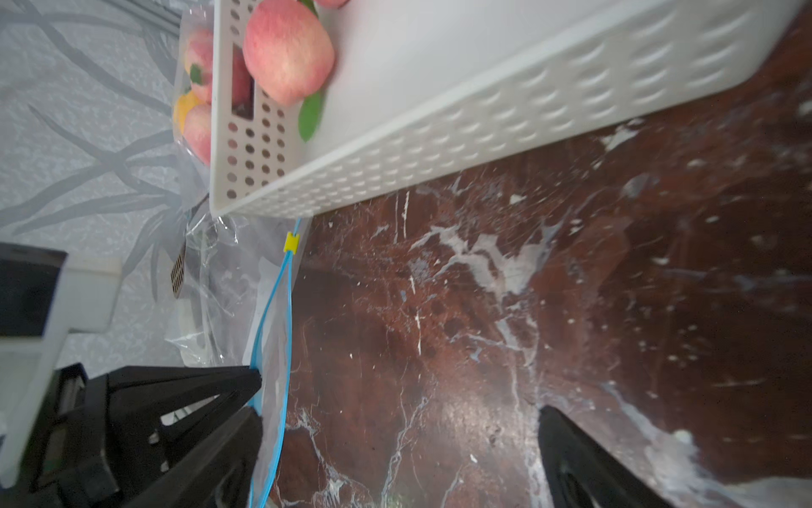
Work out where to send the fingers, relative to themselves, to reach the peach at pixel 289,50. Use cm. Format: JSON Use signs: + is right and up and forward.

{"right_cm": -8.9, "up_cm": 12.4, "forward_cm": 21.1}

How far back from the lens is the white perforated basket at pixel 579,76 in cm? Format: JSON

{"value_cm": 9.2}

teleop check: sideways distance from claw to the white perforated basket in cm? Format: JSON Positive means right.

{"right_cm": 5.9}

To aim the TCP right at the white perforated basket, is that up or down in the image? Format: JSON

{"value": "up"}

